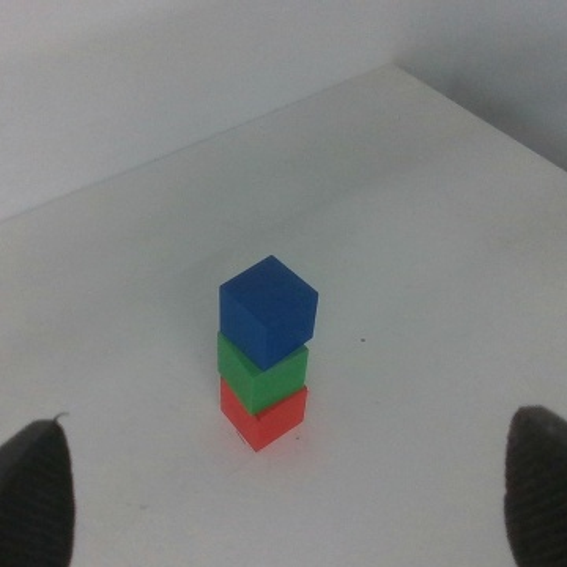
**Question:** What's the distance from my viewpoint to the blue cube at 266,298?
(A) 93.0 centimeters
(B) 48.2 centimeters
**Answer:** (B) 48.2 centimeters

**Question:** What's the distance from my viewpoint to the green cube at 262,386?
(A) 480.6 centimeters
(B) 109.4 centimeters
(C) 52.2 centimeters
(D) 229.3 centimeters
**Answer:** (C) 52.2 centimeters

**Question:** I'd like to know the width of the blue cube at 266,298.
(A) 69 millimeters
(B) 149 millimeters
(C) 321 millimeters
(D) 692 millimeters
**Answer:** (A) 69 millimeters

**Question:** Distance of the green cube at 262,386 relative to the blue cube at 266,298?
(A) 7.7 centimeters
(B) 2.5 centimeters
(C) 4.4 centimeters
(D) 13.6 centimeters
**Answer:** (A) 7.7 centimeters

